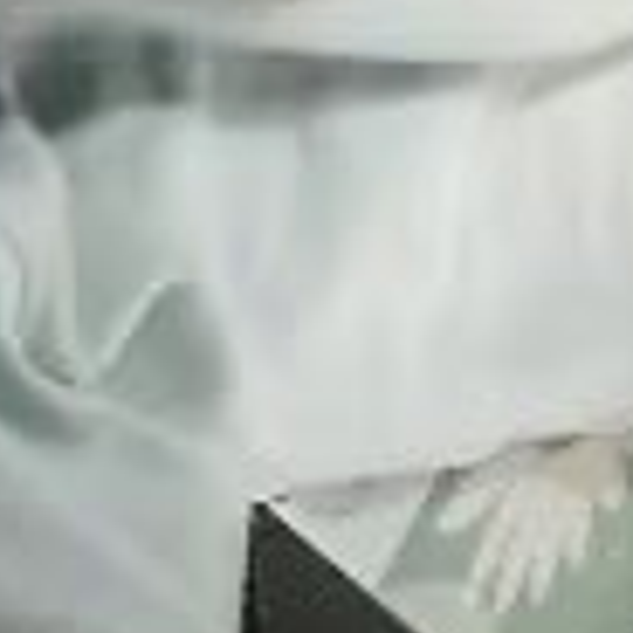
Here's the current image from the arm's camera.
> distance camera point x=340, y=196
Use centimeters. Leave out the unit.
29.7
> Which lies at the greater depth: point x=202, y=333 or point x=519, y=313?
point x=519, y=313
> What's the distance to point x=560, y=113 from the camera position? Use centimeters. Leave out the unit.
35.9
